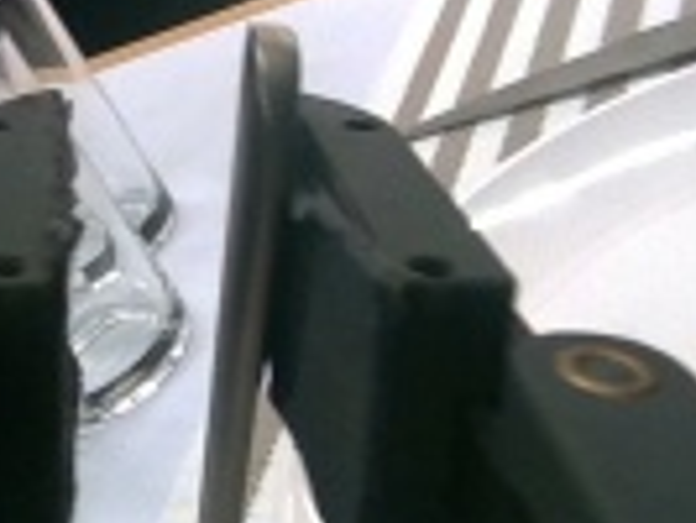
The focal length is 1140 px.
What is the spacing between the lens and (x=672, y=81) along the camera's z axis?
301 millimetres

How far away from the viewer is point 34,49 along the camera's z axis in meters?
0.358

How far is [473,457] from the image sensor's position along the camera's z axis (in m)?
0.083

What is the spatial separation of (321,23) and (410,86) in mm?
97

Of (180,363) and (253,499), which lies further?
(180,363)

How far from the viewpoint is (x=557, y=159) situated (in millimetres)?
302

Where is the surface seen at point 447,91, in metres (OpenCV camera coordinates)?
(0.031, -0.057, 0.390)

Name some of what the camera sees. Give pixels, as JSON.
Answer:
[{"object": "fork handle", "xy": [243, 363]}]

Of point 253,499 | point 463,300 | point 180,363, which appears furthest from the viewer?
point 180,363

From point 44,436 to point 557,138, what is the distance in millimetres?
241

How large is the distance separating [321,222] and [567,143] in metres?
0.223

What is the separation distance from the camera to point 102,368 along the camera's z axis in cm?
32.7

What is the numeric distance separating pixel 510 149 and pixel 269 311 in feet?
0.838

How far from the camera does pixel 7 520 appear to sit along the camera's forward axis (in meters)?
0.081

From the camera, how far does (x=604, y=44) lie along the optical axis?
36.8cm

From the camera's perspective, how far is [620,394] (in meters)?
0.077

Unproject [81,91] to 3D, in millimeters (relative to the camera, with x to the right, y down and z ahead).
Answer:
(-89, -57, 375)
